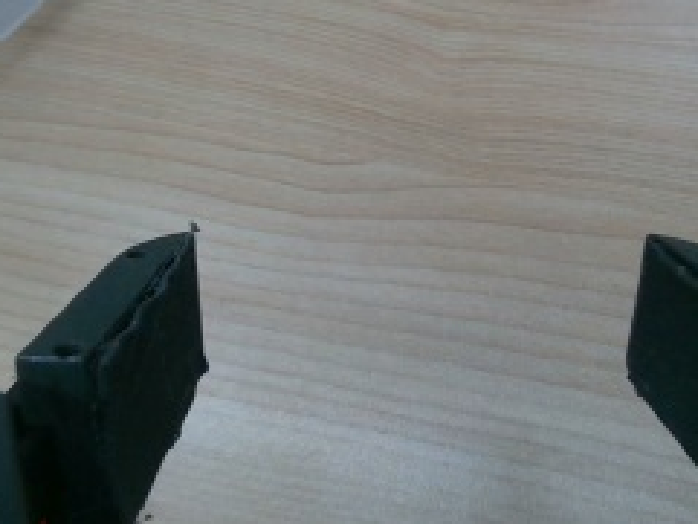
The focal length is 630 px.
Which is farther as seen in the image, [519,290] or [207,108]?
[207,108]

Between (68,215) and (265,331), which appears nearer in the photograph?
(265,331)

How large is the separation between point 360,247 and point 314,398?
4.3cm

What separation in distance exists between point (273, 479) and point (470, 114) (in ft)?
0.393

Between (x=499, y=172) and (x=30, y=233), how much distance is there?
0.134 m

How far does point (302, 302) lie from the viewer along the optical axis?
163 millimetres

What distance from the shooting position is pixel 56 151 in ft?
0.631

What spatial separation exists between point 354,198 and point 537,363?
0.067m

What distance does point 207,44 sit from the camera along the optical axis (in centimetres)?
21.4

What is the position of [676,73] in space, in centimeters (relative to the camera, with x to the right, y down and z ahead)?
(10.6, -6.1, 19.8)

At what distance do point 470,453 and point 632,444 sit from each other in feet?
0.120

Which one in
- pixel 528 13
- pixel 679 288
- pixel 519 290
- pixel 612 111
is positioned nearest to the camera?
pixel 679 288

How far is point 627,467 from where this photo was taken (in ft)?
0.458

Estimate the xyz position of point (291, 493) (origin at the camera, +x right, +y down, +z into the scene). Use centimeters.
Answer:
(-1.3, 5.0, 14.0)

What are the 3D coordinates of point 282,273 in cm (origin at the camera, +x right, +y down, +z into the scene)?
(-1.8, 0.3, 16.8)

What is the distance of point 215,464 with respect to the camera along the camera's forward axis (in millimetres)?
144

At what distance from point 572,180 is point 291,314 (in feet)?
0.290

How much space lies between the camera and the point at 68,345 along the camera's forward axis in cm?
6.8

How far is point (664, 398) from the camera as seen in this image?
0.295 ft

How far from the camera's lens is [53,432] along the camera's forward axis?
0.068m

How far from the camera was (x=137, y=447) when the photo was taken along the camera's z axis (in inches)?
2.99

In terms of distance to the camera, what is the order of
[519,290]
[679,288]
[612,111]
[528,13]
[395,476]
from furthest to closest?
[528,13]
[612,111]
[519,290]
[395,476]
[679,288]

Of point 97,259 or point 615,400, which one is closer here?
point 615,400
